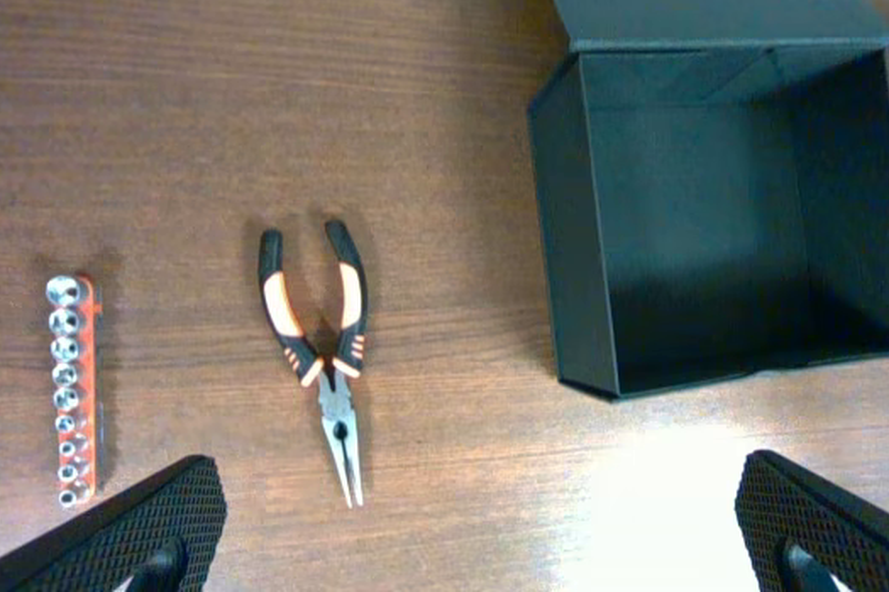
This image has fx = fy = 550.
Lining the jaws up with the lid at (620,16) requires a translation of 7cm right and 7cm up.
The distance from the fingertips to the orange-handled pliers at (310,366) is 23cm.
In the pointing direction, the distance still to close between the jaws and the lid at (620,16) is 26cm.
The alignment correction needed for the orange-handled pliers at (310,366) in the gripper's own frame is 10cm left and 10cm down.
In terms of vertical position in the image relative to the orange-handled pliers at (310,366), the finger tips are further down.
